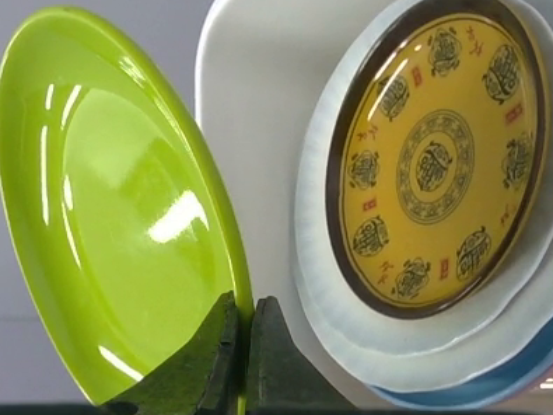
**Question:** At what distance from the camera does the spot at (387, 94) appear?
[a] 16.4 cm
[b] 30.4 cm
**Answer:** b

**Question:** Need the farther of the spot at (109, 302) and the spot at (357, 20) from the camera.
[a] the spot at (357, 20)
[b] the spot at (109, 302)
**Answer:** a

**Question:** Give me the depth of the spot at (525, 46).
[a] 47.0 cm
[b] 21.7 cm
**Answer:** b

**Question:** What is the true 3D distance from the spot at (387, 94) to the spot at (322, 167)?
[a] 9.5 cm
[b] 3.7 cm
[c] 6.0 cm
**Answer:** c

**Question:** Of the two, the spot at (454, 339) and the spot at (322, 167), which one is farther back?
[a] the spot at (322, 167)
[b] the spot at (454, 339)
**Answer:** a

**Question:** How far away from the viewer does the spot at (277, 100) sit?
[a] 54.6 cm
[b] 37.9 cm
**Answer:** b

